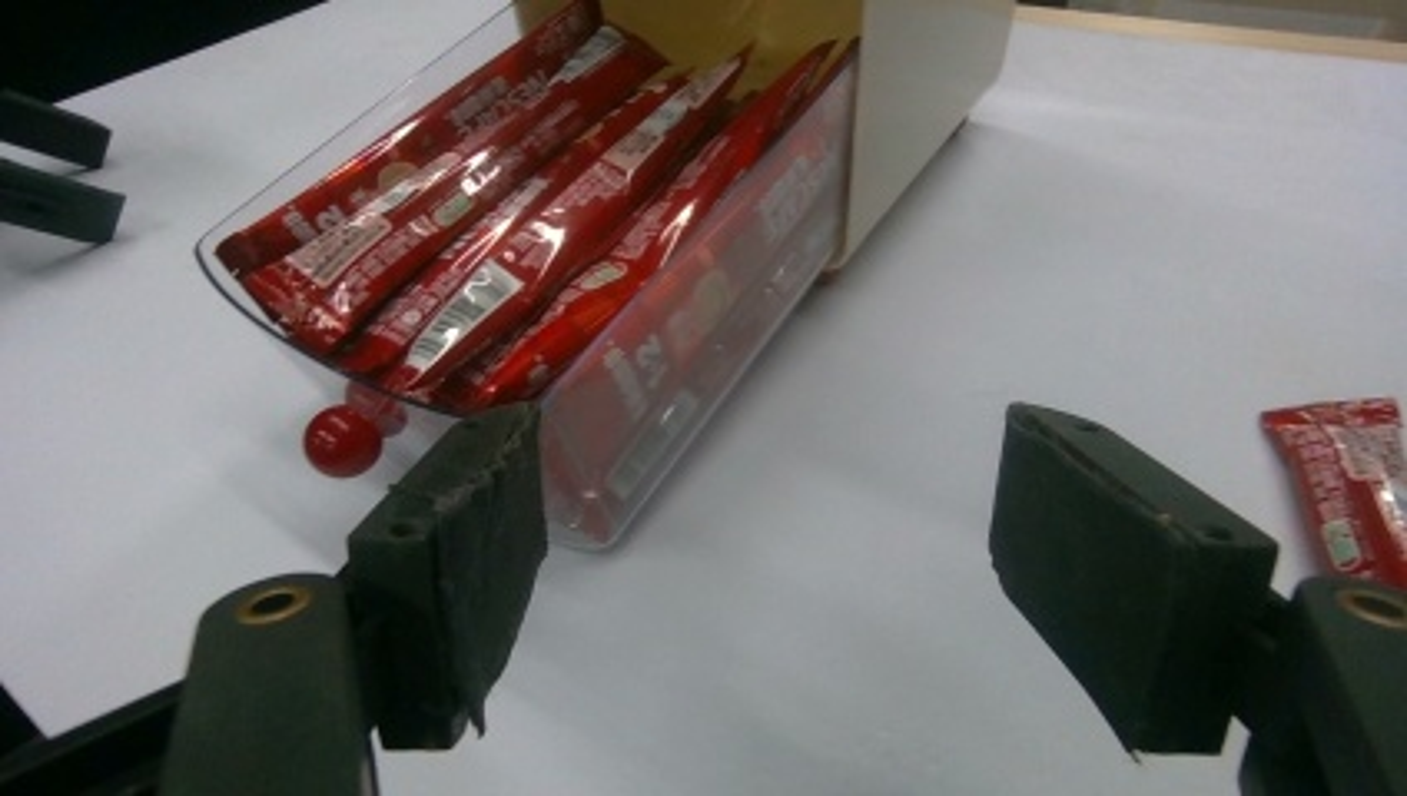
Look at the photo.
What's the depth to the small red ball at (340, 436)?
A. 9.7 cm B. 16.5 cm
B. 16.5 cm
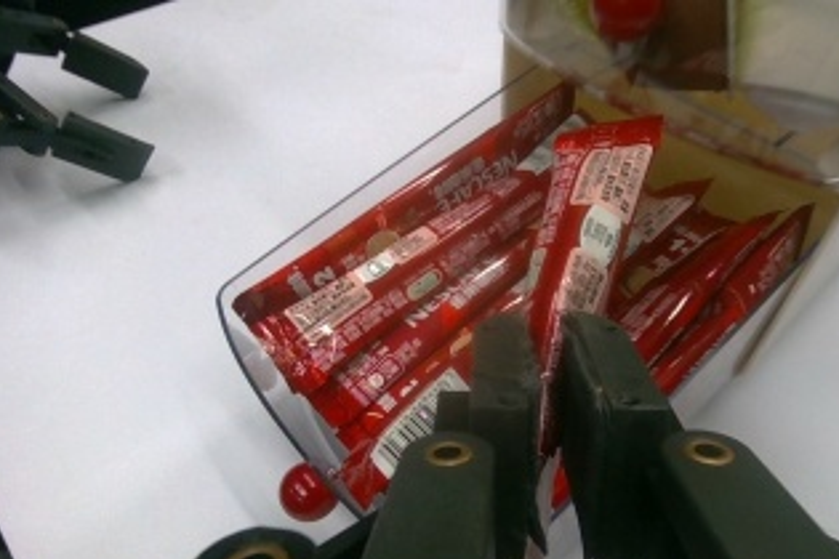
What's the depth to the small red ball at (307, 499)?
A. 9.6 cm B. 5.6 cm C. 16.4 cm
C. 16.4 cm
